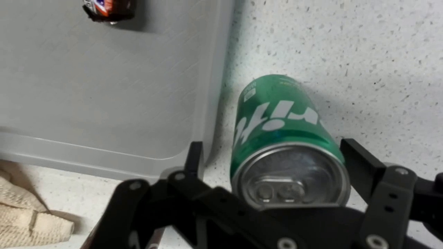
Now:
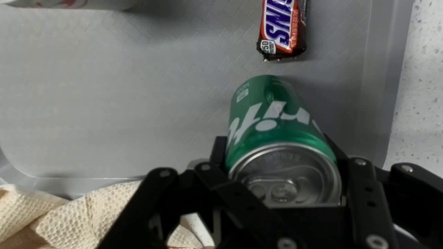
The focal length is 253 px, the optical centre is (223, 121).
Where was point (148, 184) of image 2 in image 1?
on the gripper
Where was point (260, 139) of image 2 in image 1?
moved
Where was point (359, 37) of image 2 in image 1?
[197, 20]
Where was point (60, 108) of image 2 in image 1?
out of view
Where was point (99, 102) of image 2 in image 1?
out of view
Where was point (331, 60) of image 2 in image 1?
[170, 37]
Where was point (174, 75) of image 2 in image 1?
[3, 15]
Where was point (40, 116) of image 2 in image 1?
out of view
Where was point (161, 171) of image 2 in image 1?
on the gripper
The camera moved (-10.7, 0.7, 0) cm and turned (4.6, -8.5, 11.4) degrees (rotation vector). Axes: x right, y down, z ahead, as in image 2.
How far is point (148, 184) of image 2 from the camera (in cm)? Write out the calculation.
In image 1: it moves with the camera, so can't triangulate
Estimated depth ≈ 10.8 cm
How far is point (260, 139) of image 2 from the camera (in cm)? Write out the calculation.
In image 1: it moved, so can't triangulate
Estimated depth ≈ 12.4 cm
